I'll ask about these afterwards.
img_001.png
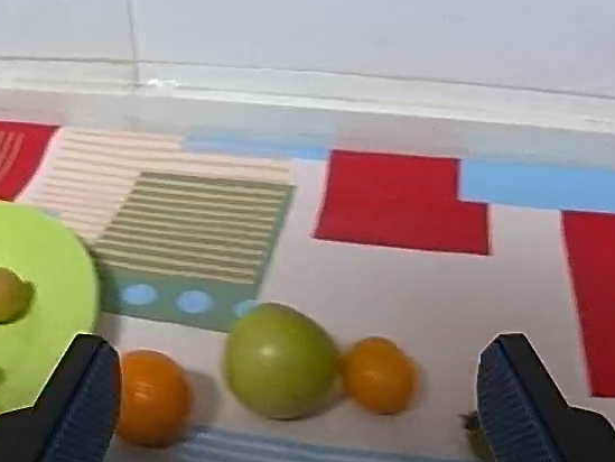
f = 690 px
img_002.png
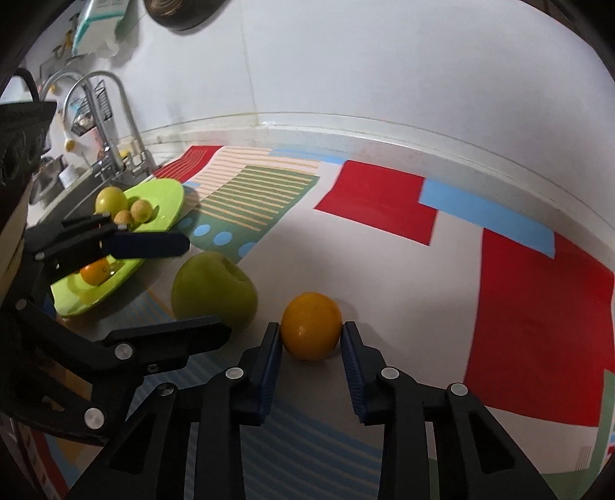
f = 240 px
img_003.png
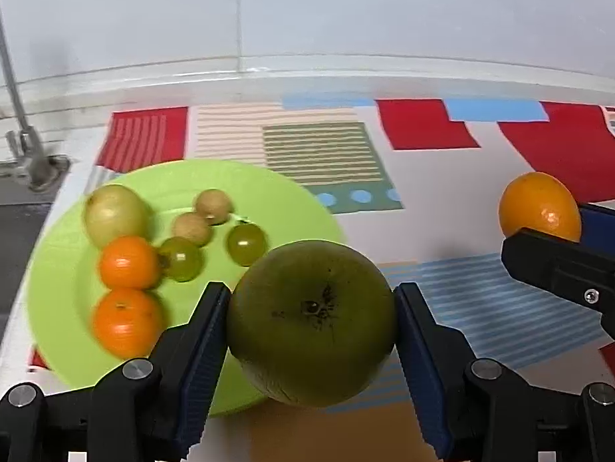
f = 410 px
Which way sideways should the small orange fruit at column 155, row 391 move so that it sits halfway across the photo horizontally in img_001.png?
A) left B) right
B
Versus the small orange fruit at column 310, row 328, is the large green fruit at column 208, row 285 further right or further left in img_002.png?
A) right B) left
B
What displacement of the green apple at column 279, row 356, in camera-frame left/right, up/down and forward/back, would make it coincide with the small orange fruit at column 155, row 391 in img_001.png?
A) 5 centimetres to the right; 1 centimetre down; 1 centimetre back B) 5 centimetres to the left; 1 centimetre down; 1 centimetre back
B
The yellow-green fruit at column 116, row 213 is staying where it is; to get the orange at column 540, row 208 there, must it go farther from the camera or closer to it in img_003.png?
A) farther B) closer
A
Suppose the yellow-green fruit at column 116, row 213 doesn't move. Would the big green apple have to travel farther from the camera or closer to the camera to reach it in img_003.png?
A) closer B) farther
B
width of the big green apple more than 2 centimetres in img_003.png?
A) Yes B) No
A
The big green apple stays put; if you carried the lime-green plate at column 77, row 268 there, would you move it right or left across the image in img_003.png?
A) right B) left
A
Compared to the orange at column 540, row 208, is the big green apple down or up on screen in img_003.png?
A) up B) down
B
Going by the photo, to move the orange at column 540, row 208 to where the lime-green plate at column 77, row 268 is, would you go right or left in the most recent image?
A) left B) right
A
